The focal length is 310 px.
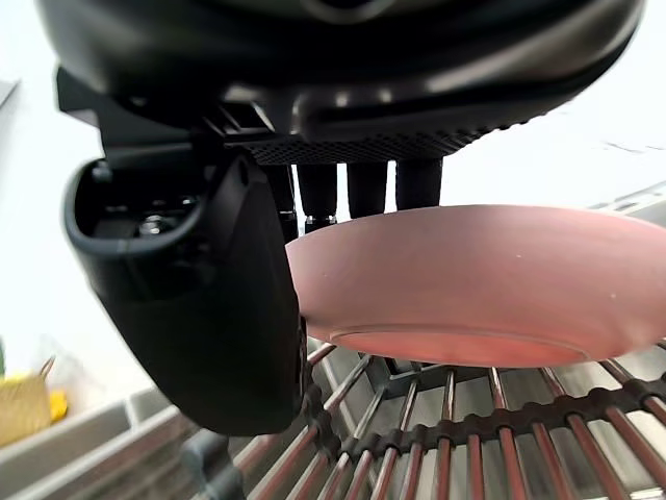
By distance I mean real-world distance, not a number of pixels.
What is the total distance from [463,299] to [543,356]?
8.1 cm

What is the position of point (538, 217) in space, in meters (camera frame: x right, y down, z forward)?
(0.048, -0.009, 0.074)

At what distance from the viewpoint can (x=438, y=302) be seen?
79mm

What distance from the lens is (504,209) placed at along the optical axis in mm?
75

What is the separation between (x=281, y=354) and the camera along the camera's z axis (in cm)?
6.4

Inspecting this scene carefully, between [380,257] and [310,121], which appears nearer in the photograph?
[310,121]

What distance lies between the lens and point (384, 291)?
8.2 cm

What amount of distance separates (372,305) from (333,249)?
1.9 centimetres

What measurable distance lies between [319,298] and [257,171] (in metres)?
0.042

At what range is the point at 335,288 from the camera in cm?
8.8

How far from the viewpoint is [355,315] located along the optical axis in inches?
3.46

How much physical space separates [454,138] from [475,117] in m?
0.011

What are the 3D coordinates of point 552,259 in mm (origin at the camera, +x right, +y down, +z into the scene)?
(51, 1, 75)

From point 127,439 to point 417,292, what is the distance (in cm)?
18.9

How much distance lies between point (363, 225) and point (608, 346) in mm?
82

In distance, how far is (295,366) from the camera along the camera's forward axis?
71 millimetres

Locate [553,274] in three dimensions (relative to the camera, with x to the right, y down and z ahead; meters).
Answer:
(0.052, 0.005, 0.076)

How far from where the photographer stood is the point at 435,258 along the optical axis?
0.076 metres

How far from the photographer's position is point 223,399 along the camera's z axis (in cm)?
6.1

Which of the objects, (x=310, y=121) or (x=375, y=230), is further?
(x=375, y=230)

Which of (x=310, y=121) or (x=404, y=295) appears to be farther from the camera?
(x=404, y=295)
